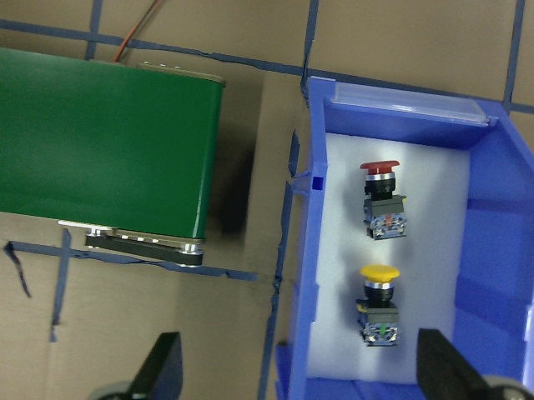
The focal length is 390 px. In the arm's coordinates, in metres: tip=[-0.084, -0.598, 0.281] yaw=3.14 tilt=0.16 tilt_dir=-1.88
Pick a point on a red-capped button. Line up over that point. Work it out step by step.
Red-capped button: pixel (377, 167)
Where the gripper would land: (268, 260)
Gap right in the image ≈ 0.108 m
Gap up in the image ≈ 0.097 m
Image right, in the arm's axes = (cos(yaw), sin(yaw)) = (cos(3.14), sin(3.14)) = (-1.000, 0.002)
Image up, in the arm's axes = (-sin(yaw), cos(yaw)) = (-0.002, -1.000)
Move = gap right × image right + gap up × image up = 0.108 × (-1.000, 0.002) + 0.097 × (-0.002, -1.000) = (-0.108, -0.097) m
Goal = tip + move = (-0.084, -0.598) + (-0.108, -0.097) = (-0.192, -0.695) m
Length of the move = √((-0.108)² + (-0.097)²) = 0.145 m
Lined up before the move (within 0.02 m)? 0.145 ≥ 0.02, so no
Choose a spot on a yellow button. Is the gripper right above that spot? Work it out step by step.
Yellow button: pixel (377, 272)
Where the gripper would land: (268, 260)
Gap right in the image ≈ 0.107 m
Gap up in the image ≈ -0.009 m
Image right, in the arm's axes = (cos(yaw), sin(yaw)) = (cos(3.14), sin(3.14)) = (-1.000, 0.002)
Image up, in the arm's axes = (-sin(yaw), cos(yaw)) = (-0.002, -1.000)
Move = gap right × image right + gap up × image up = 0.107 × (-1.000, 0.002) + (-0.009) × (-0.002, -1.000) = (-0.107, 0.009) m
Goal = tip + move = (-0.084, -0.598) + (-0.107, 0.009) = (-0.191, -0.589) m
Length of the move = √((-0.107)² + 0.009²) = 0.107 m
Lined up (within 0.02 m)? 0.107 ≥ 0.02, so no
